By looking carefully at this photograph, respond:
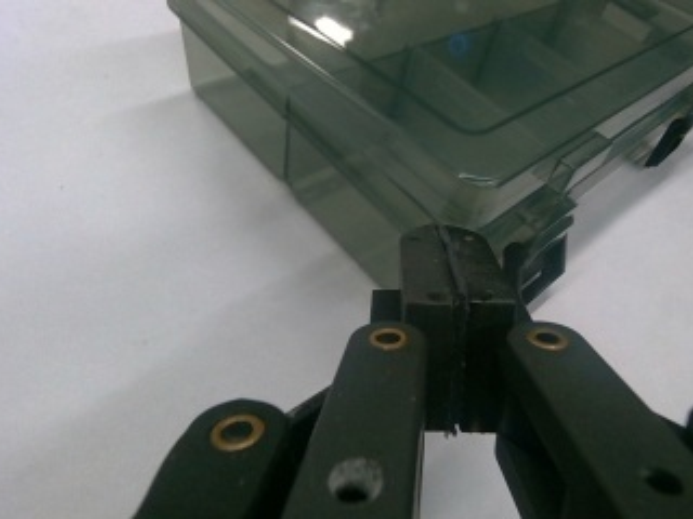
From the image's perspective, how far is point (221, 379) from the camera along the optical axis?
0.398ft

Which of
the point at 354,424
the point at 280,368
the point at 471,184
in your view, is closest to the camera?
the point at 354,424

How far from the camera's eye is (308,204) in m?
0.154

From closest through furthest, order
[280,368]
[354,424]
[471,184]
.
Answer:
[354,424]
[471,184]
[280,368]

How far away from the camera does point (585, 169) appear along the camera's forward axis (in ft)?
0.436

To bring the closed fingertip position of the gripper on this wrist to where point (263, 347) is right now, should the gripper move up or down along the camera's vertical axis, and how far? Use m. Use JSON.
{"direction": "down", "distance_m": 0.021}

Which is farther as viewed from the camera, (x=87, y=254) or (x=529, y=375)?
(x=87, y=254)

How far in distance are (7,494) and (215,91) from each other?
0.420ft

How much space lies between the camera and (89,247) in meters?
0.139

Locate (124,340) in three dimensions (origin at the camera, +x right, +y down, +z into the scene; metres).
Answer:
(-0.056, 0.021, 0.124)

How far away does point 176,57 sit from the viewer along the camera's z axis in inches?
7.71

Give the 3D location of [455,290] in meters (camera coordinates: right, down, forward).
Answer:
(0.018, 0.005, 0.076)

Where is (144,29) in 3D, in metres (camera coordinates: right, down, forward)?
(-0.084, -0.097, 0.204)

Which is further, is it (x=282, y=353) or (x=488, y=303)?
(x=282, y=353)

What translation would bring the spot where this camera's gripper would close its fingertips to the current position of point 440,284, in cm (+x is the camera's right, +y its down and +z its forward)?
(-0.4, 0.2, -3.2)

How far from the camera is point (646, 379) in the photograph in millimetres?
137

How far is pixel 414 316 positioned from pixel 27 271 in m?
0.111

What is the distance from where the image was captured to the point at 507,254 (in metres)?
0.123

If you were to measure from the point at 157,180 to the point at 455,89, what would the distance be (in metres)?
0.100

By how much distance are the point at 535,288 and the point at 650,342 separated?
0.045 m

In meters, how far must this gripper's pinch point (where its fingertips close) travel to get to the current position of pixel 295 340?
0.044

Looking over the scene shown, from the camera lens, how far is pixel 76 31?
19.7 cm

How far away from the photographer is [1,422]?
11.0cm

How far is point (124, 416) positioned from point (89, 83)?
128mm

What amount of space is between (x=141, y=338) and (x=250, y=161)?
0.072 m

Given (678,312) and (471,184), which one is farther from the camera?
(678,312)

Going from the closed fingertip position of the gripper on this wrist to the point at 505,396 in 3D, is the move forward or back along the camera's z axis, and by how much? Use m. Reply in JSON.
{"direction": "back", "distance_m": 0.038}
